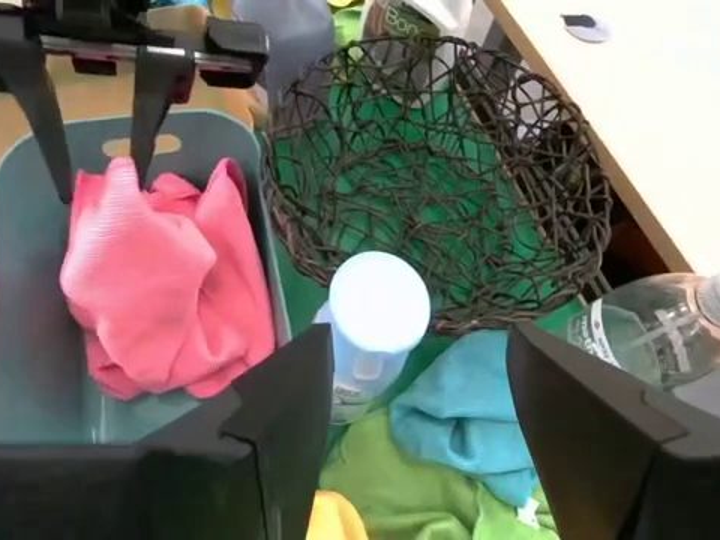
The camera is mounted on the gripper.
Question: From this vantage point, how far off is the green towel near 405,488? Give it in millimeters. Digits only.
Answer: 401

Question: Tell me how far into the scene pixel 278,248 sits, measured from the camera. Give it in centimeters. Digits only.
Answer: 46.3

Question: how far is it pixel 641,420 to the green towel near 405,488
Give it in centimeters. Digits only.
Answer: 37.5

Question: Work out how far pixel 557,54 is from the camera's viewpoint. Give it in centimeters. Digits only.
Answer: 64.3

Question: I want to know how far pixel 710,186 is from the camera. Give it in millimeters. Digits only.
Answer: 577

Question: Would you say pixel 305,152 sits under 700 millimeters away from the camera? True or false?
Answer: True

